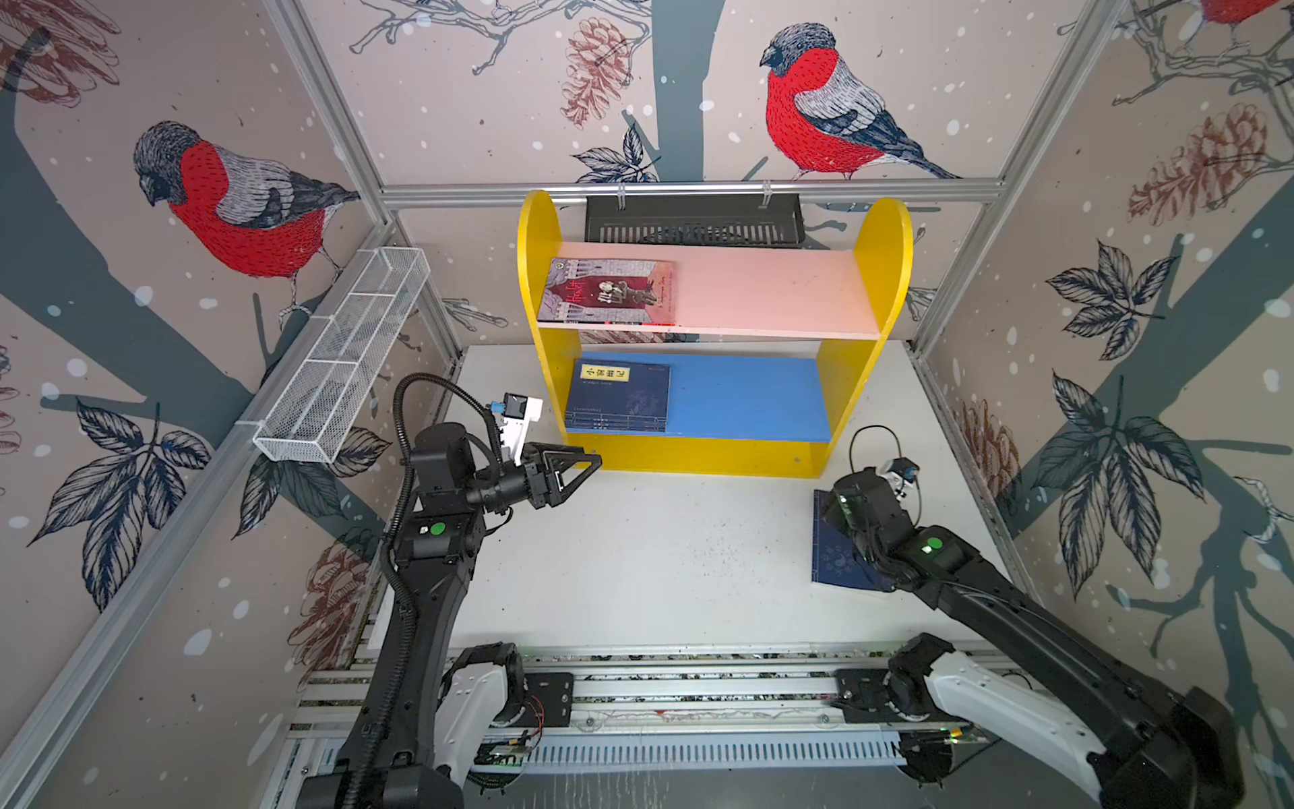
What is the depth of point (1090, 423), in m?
0.76
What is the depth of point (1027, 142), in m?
0.86
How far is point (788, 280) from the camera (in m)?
0.76
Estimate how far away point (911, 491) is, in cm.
70.3
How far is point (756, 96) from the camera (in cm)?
85.1
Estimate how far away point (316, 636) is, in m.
0.79
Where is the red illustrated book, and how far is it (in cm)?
(578, 290), 73.3 cm
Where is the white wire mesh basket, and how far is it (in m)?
(315, 414), 0.713 m
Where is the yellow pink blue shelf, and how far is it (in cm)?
(767, 348), 121.4 cm
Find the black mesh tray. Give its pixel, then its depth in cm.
(648, 220), 96.8 cm
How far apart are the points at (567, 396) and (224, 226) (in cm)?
53.2
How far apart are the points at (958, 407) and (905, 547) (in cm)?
67.6
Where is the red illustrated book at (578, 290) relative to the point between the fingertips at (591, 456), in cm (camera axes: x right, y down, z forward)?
-2.5, -24.4, 3.7
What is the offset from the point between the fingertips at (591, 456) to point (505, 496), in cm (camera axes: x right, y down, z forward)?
-9.8, 4.0, -7.5
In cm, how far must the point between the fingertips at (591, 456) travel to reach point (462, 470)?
17.8
